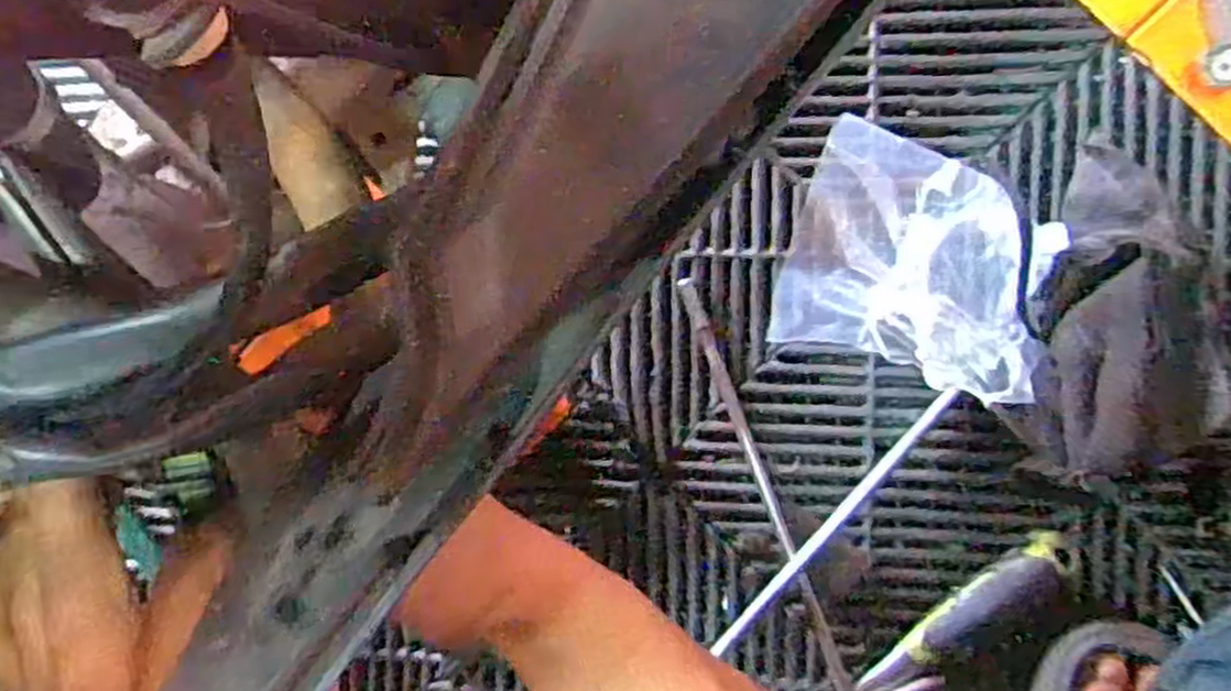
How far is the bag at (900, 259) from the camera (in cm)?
53.4
